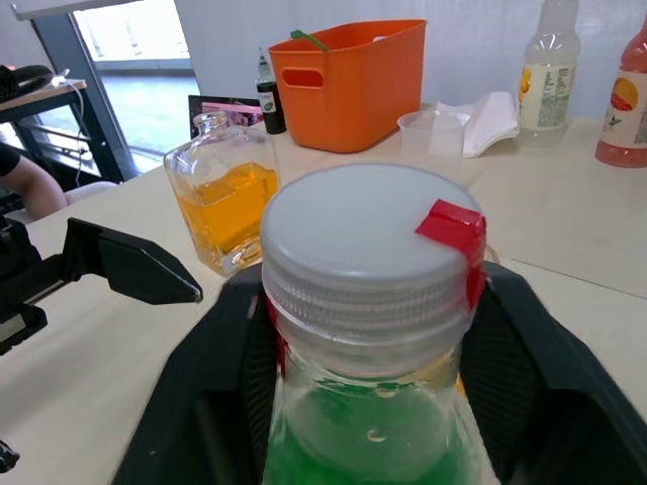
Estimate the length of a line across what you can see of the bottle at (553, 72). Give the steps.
Real span ≈ 6.4 cm
Edge pixels: (524, 67), (573, 76)
Apparent span = √((573 − 524)² + (76 − 67)²) = 50 px
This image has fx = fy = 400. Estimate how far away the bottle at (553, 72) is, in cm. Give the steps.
Distance = focal length × real span ÷ apparent span = 400 × 6.4 ÷ 50 = 51.2 cm
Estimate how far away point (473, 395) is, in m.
0.07
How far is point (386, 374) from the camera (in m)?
0.07
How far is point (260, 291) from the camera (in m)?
0.07
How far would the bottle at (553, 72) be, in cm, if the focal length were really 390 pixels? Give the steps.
Distance = focal length × real span ÷ apparent span = 390 × 6.4 ÷ 50 = 49.9 cm
